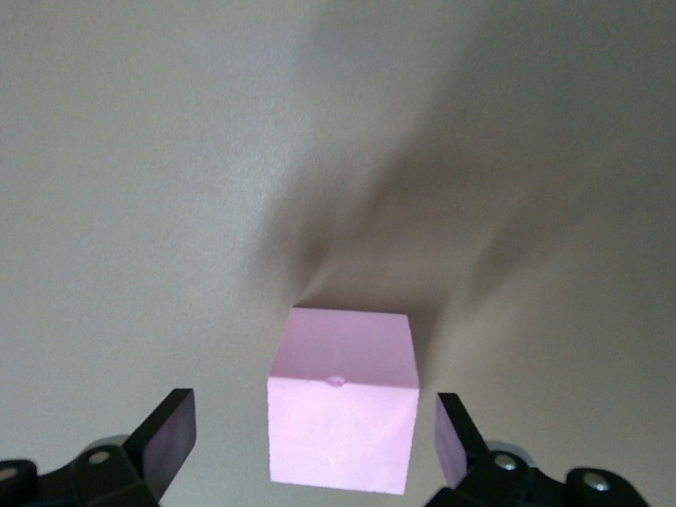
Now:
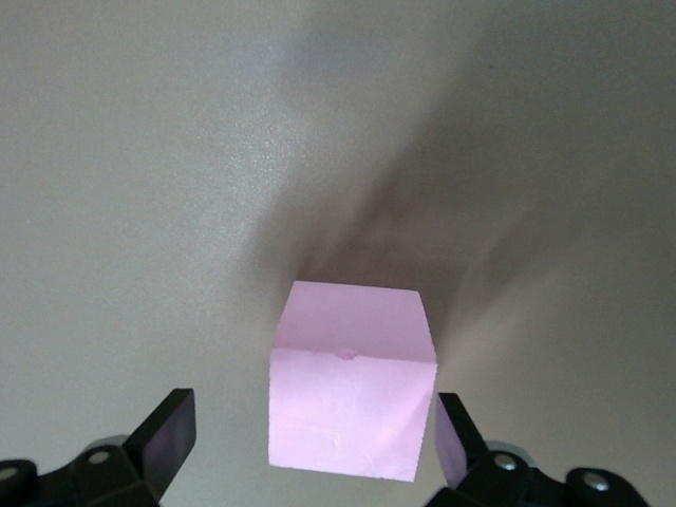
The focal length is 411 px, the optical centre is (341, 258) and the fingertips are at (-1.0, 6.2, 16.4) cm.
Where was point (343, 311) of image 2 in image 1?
[336, 337]
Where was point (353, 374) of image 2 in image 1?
[343, 400]
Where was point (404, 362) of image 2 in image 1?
[389, 388]
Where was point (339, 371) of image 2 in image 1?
[331, 397]
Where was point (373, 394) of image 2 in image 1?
[362, 417]
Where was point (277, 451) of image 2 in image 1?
[277, 468]
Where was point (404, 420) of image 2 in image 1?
[391, 440]
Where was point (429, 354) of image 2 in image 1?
[412, 380]
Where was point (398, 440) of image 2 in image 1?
[387, 458]
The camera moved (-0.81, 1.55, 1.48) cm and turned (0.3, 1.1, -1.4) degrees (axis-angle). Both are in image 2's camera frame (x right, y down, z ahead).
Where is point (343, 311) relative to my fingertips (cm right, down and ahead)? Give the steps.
Match in image 1: (336, 337)
Lens distortion: small
Corrected for the turn = (336, 337) rotated by (-0.3, -1.1, 1.4) degrees = (326, 339)
Shift in y = 339 - 311 = 28 px
Pixels from centre = 339 - 258 = 81 px
Depth = (focal length * move down - pixels from centre * move ahead) / shift = (411 * 1.55 - 81 * 1.48) / 28 = (637.05 - 119.88) / 28 = 517.17 / 28 = 18.5 cm
Right of the camera = (x - centre x) * depth / focal length = (343 - 341) * 18.5 / 411 = 0.1 cm
Down from the camera = (y - centre y) * depth / focal length = (311 - 258) * 18.5 / 411 = 2.4 cm
From the fingertips = (right, down, depth) - fingertips = (0.1, 2.4, 18.5) - (-1.0, 6.2, 16.4) = (1.1, -3.8, 2.1) cm
Between the fingers? no
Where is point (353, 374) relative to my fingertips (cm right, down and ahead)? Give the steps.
Match in image 1: (343, 400)
Lens distortion: small
Corrected for the turn = (343, 400) rotated by (-0.3, -1.1, 1.4) degrees = (332, 402)
Shift in y = 402 - 374 = 28 px
Pixels from centre = 402 - 258 = 144 px
Depth = (focal length * move down - pixels from centre * move ahead) / shift = (411 * 1.55 - 144 * 1.48) / 28 = (637.05 - 213.12) / 28 = 423.93 / 28 = 15.1 cm
Right of the camera = (x - centre x) * depth / focal length = (353 - 341) * 15.1 / 411 = 0.4 cm
Down from the camera = (y - centre y) * depth / focal length = (374 - 258) * 15.1 / 411 = 4.3 cm
From the fingertips = (right, down, depth) - fingertips = (0.4, 4.3, 15.1) - (-1.0, 6.2, 16.4) = (1.4, -1.9, -1.3) cm
Between the fingers? no
